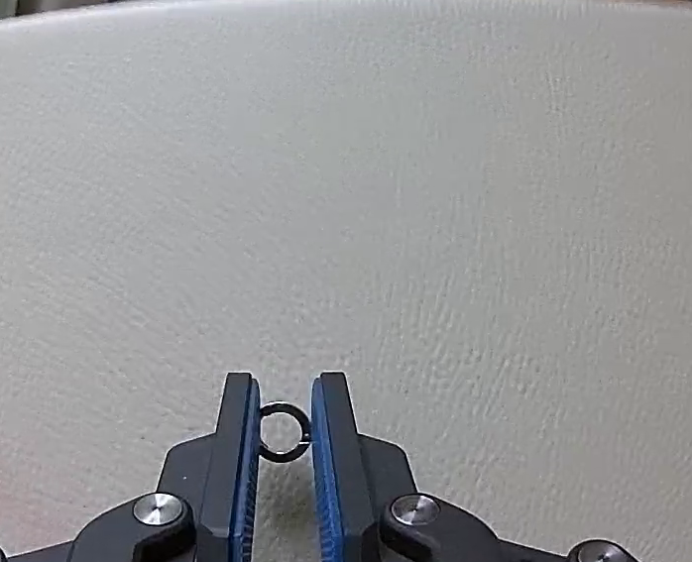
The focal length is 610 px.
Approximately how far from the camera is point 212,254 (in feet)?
0.463

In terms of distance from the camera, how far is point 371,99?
0.154 metres

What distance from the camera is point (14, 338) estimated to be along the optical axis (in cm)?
13.1

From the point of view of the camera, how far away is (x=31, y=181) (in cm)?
14.0

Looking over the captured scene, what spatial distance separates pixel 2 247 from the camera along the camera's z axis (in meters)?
0.135

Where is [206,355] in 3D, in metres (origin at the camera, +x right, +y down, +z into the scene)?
(-0.031, 0.017, 0.136)

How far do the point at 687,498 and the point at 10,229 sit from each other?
0.190 metres

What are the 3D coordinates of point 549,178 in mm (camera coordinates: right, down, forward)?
(54, -26, 155)

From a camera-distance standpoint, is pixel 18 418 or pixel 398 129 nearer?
pixel 18 418

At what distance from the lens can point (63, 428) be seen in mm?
128

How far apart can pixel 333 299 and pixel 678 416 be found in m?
0.098

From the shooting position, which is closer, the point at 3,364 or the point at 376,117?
the point at 3,364

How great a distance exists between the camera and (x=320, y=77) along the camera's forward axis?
0.155 m

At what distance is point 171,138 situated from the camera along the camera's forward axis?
5.77 inches

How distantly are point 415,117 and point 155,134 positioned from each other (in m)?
0.067

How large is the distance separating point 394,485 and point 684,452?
96 millimetres

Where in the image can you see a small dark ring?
[282,432]

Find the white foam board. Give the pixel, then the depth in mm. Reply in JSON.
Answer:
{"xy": [475, 189], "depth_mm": 152}
